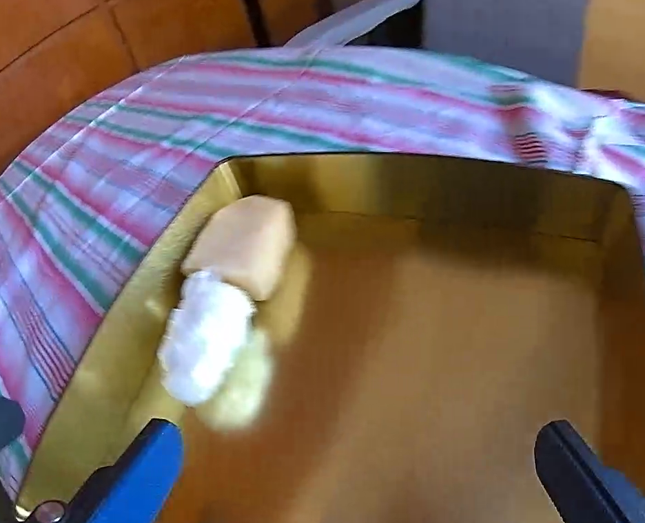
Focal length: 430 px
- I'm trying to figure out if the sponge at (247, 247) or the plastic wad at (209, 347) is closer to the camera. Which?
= plastic wad
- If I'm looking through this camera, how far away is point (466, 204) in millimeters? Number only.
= 258
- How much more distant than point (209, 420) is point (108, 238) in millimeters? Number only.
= 147
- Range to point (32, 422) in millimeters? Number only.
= 243
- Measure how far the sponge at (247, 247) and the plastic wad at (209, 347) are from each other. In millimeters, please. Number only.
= 69
